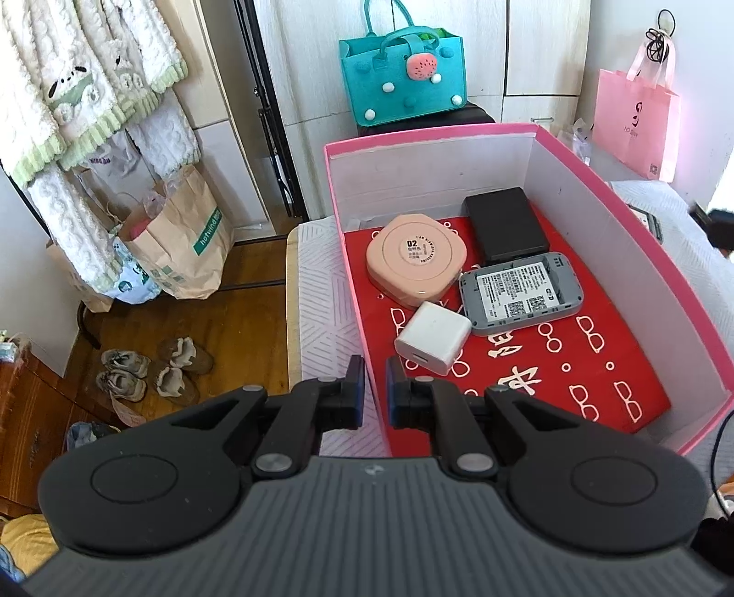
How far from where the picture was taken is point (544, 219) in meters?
0.310

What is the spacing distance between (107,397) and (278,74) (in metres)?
1.188

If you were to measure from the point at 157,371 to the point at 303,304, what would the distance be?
99.1cm

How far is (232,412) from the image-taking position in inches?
2.91

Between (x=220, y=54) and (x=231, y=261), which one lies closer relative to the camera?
(x=220, y=54)

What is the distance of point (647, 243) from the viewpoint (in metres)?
0.183

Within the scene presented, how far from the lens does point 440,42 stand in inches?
25.40

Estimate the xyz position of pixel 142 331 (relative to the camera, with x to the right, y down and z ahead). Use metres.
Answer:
(-0.901, 0.190, 1.130)

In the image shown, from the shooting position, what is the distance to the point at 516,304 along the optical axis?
25.3 centimetres

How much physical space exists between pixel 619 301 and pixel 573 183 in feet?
0.357

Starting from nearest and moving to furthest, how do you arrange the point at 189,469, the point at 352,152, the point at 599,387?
the point at 189,469 < the point at 599,387 < the point at 352,152

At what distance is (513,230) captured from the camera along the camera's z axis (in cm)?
29.2

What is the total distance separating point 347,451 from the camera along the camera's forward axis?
0.658 feet

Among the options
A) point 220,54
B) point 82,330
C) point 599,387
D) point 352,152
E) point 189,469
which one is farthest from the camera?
point 82,330

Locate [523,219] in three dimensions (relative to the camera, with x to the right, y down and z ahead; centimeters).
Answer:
(14.2, -6.0, 29.5)

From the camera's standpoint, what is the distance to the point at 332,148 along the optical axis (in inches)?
10.51

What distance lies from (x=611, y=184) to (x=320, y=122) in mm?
808

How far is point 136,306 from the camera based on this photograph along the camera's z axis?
1220 millimetres

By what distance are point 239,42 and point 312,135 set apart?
1.502ft

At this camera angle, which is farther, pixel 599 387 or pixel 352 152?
pixel 352 152

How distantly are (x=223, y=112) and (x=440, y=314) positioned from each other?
1.023 metres

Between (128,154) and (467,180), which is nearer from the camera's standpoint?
(467,180)

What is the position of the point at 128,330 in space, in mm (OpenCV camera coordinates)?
(-992, 191, 1138)
